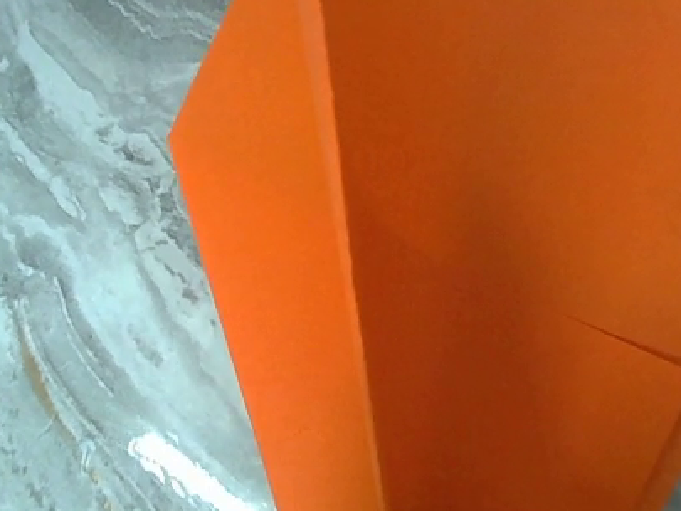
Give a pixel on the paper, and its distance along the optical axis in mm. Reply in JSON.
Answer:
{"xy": [525, 157], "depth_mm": 93}

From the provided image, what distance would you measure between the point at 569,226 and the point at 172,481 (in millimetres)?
75

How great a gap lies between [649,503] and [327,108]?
0.244 ft

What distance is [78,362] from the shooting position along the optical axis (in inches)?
4.64

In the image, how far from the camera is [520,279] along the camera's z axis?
0.091 metres

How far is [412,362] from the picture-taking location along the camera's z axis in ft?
0.314

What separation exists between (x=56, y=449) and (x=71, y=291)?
0.028 metres

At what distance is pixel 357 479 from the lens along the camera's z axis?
0.317ft

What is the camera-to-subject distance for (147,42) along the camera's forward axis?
12.1 cm

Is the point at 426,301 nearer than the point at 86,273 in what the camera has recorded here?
Yes

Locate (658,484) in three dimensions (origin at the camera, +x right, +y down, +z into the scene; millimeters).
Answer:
(43, 31, 83)

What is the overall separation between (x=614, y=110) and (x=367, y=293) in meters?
0.044

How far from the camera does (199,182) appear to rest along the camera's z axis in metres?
0.113

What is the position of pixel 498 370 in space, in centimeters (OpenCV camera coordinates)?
(2.2, 1.6, 9.1)

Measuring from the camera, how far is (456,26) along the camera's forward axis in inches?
3.88

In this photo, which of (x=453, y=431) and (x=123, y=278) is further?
(x=123, y=278)

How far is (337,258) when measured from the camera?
0.102m
